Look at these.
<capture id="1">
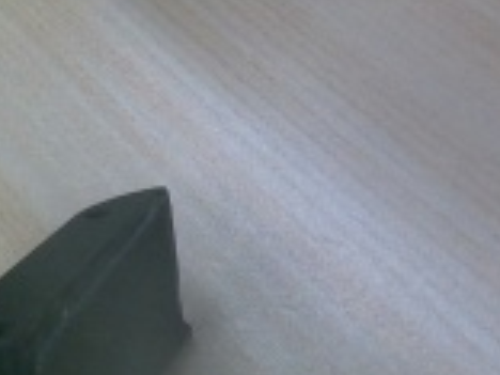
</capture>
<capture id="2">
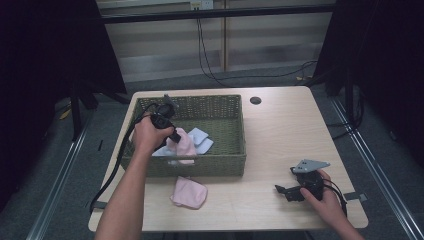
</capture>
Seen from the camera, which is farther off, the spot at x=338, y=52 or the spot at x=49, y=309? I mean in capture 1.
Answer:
the spot at x=338, y=52
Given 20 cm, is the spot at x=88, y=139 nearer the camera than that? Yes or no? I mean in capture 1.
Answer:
yes
